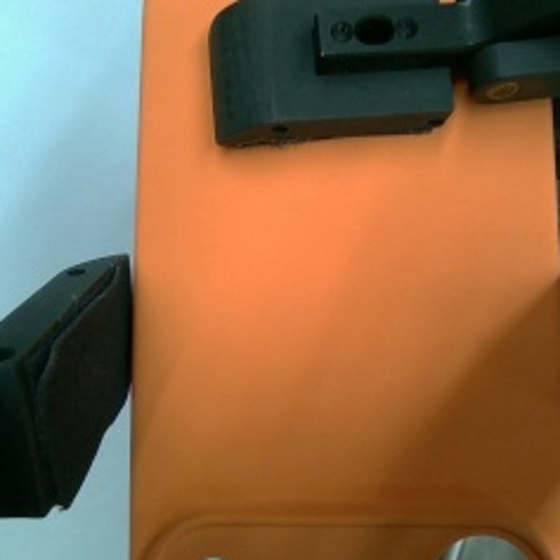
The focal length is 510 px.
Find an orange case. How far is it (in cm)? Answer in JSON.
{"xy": [348, 438], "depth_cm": 8.6}
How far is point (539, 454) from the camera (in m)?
0.08
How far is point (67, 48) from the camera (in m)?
0.21
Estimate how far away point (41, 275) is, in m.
0.20
